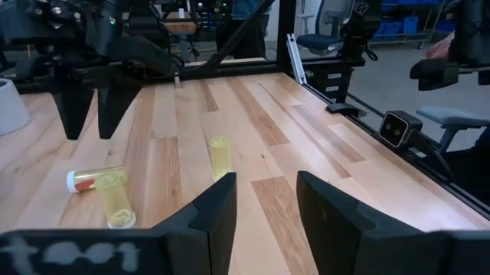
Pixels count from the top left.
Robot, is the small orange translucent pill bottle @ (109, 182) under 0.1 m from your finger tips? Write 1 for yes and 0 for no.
0
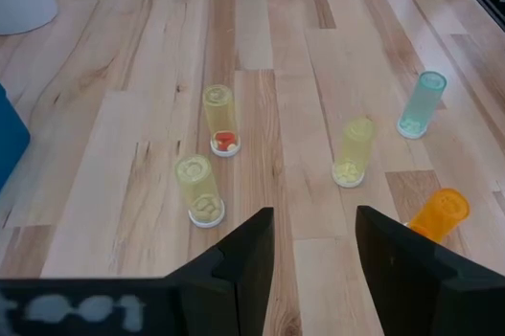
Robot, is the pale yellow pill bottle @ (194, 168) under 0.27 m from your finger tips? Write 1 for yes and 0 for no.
1
